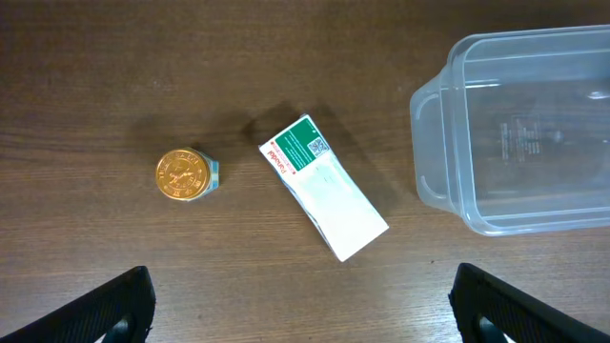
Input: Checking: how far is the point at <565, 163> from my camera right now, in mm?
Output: 311 millimetres or so.
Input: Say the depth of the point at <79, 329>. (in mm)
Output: The camera is 65 millimetres from the point at <79, 329>.
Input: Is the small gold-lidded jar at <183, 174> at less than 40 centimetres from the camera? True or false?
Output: true
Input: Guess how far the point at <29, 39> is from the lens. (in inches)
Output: Somewhere near 10.9 inches.
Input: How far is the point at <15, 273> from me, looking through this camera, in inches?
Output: 10.7 inches.
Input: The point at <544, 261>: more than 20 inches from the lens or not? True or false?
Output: false
